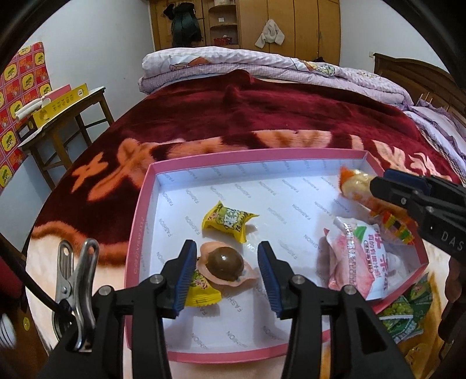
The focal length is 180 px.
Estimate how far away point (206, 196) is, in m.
0.18
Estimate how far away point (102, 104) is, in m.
0.91
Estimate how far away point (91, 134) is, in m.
1.20
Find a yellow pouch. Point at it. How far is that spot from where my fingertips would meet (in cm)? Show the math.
Where the fingertips would meet: pixel (225, 245), depth ≈ 13.1 cm
Yellow pouch: pixel (224, 219), depth ≈ 14.4 cm
Forward = object depth − fingertip depth = 14.4 − 13.1 = 1.3 cm
Right of the fingertips ≈ -0.1 cm
Down from the fingertips ≈ -1.9 cm
Straight-line distance = √(forward² + right² + down²) = √(1.3² + (-0.1)² + (-1.9)²) = 2.3 cm
